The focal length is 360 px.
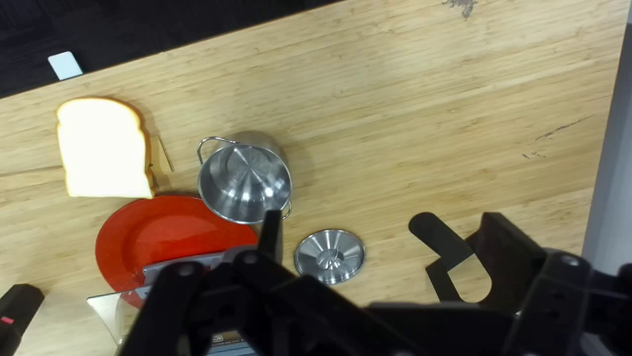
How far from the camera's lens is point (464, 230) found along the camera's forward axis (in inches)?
23.98

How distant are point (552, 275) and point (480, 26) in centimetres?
42.4

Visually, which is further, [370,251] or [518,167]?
[370,251]

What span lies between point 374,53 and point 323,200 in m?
0.229

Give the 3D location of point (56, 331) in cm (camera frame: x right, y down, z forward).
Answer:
(-47.7, 27.7, 66.6)

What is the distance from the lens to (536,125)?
1.696 ft

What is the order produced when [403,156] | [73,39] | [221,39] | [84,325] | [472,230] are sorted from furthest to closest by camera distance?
[73,39], [84,325], [472,230], [403,156], [221,39]

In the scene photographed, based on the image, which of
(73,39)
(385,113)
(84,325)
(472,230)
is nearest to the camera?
(385,113)

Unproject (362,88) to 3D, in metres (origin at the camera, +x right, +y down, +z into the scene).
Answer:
(0.062, -0.121, 0.478)

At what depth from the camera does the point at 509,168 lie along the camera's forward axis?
55.2 cm

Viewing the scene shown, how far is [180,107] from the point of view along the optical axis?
0.473 meters

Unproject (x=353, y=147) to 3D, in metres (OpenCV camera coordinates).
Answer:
(0.055, -0.047, 0.522)

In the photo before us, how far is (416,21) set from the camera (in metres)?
0.439

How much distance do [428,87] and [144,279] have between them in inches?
20.90

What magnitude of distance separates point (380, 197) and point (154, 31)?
3.370 feet

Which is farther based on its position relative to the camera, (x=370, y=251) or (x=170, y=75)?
(x=370, y=251)

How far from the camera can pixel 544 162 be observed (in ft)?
1.804

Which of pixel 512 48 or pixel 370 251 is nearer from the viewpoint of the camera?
pixel 512 48

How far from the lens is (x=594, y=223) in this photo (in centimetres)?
71.6

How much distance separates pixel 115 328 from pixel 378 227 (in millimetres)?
517

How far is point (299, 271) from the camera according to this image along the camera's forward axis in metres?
0.633

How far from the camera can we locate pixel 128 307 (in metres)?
0.650

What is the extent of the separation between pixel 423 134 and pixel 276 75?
0.728 ft
